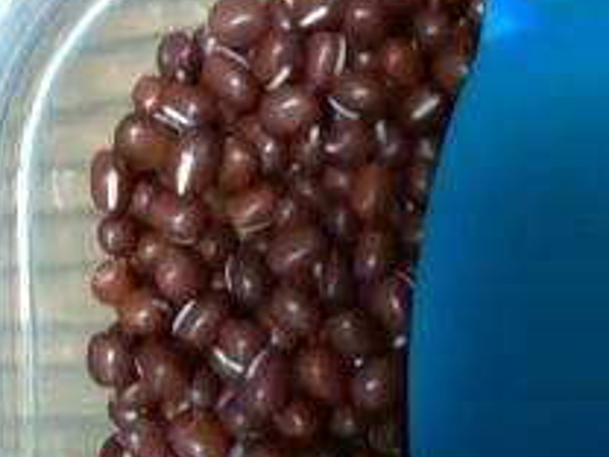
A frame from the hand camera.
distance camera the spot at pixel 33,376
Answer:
Around 17.2 centimetres
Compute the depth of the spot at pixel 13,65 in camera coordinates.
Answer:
Around 10.1 centimetres
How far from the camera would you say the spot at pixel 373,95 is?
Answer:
Around 12.1 centimetres
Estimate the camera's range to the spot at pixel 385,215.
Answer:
Around 12.0 centimetres
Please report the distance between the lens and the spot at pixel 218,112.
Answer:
Around 12.6 centimetres
